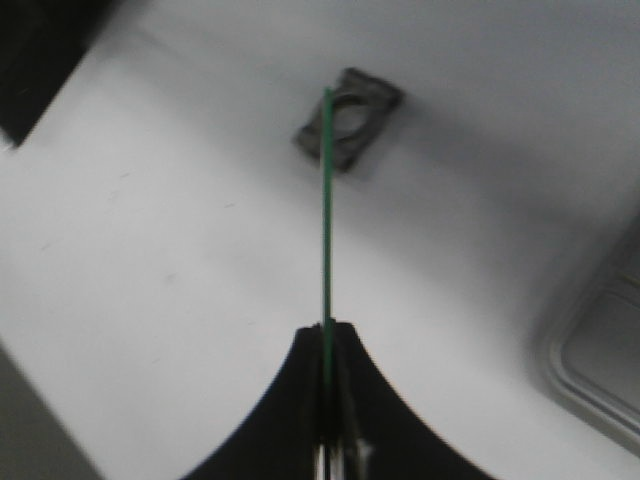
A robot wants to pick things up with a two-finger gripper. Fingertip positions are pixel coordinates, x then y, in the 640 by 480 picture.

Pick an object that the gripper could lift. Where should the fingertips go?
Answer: [[305, 198], [368, 199]]

